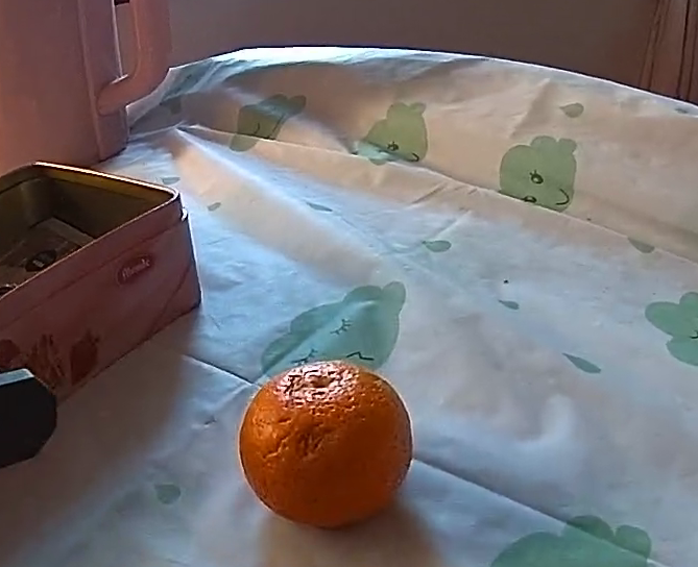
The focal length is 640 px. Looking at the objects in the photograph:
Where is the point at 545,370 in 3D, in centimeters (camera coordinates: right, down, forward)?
(6.7, 2.9, 21.1)

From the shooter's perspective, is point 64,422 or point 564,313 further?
point 564,313

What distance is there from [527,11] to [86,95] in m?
1.548

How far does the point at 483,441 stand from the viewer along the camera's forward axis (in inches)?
7.29

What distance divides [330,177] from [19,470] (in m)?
0.234

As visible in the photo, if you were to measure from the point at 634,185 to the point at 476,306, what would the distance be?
0.135 m

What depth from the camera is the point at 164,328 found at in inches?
9.99

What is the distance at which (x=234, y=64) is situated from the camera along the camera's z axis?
18.62 inches

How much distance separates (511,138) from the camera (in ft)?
1.141

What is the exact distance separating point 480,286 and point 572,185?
104 millimetres

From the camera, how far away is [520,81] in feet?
1.218

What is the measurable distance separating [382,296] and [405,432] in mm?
100

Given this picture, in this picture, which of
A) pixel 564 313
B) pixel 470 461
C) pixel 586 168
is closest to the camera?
pixel 470 461

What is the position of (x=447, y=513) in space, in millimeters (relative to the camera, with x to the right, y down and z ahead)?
(26, 62, 163)

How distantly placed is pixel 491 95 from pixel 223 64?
0.219 m

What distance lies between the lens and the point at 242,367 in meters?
0.224

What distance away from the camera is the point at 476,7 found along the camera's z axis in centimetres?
157.6

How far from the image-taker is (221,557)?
15.5 centimetres

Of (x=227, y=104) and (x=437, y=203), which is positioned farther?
(x=227, y=104)

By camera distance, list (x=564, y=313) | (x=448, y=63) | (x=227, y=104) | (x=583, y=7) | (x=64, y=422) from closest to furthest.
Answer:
1. (x=64, y=422)
2. (x=564, y=313)
3. (x=448, y=63)
4. (x=227, y=104)
5. (x=583, y=7)

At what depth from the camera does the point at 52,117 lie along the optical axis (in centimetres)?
42.6

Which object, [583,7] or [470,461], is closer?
[470,461]

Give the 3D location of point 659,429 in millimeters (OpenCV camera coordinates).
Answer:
(100, 44, 185)
